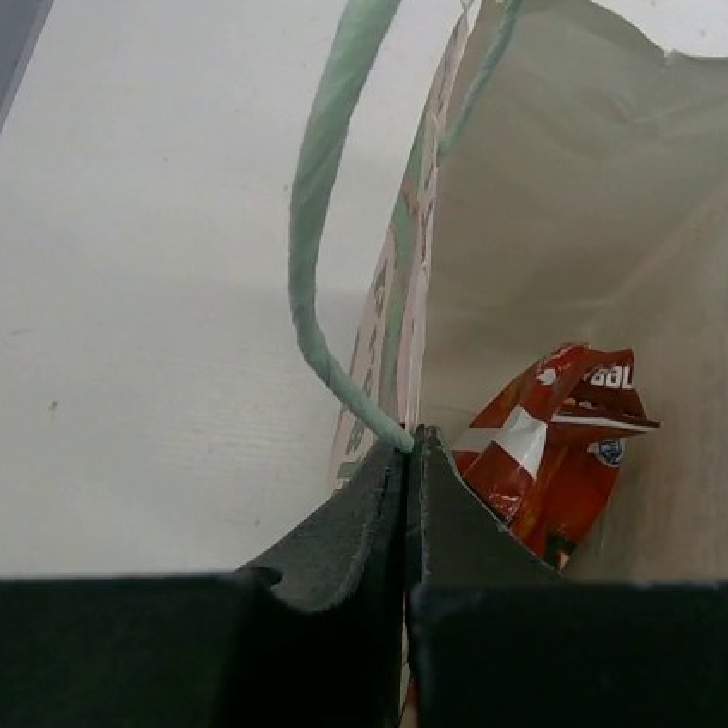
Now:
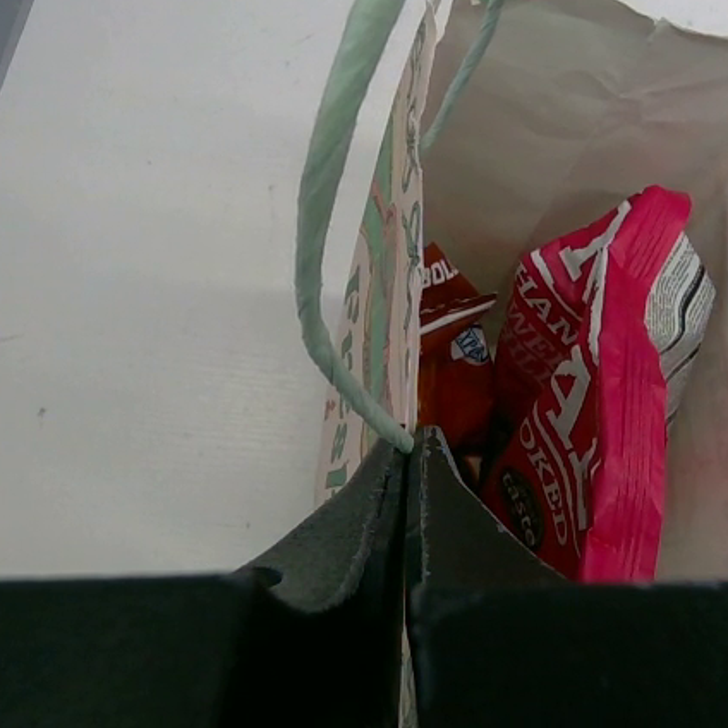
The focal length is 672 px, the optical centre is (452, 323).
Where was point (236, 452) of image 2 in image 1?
[246, 450]
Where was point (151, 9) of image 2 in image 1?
[170, 9]
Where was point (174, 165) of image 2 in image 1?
[189, 163]
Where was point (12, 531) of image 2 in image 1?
[21, 524]
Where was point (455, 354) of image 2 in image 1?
moved
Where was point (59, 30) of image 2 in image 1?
[78, 27]
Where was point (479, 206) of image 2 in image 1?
[502, 205]
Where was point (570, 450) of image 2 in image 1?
moved
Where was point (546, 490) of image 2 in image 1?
moved
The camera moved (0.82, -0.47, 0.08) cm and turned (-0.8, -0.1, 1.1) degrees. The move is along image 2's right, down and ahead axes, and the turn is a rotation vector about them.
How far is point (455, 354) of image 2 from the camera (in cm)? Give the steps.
Match in image 1: it moved, so can't triangulate
Estimated depth: about 26.2 cm
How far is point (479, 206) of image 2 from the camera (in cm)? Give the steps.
Match in image 1: (502, 205)
Lens distortion: small
With the camera's turn undone = (502, 205) rotated by (0.8, 0.1, -1.1) degrees = (501, 194)
Disparity in x = 501 - 479 = 22 px
Pixels from centre = 501 - 452 = 49 px
Depth = (focal length * move right - pixels from centre * move ahead) / disparity = (672 * 0.82 - 49 * 0.08) / 22 = (551.04 - 3.92) / 22 = 547.12 / 22 = 24.9 cm
